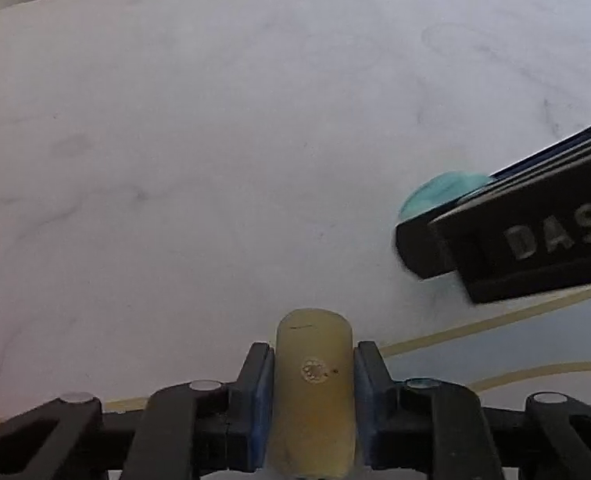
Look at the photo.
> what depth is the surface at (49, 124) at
26.4 cm.
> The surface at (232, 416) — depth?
10.5 cm.
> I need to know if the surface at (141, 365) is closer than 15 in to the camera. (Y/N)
Y.
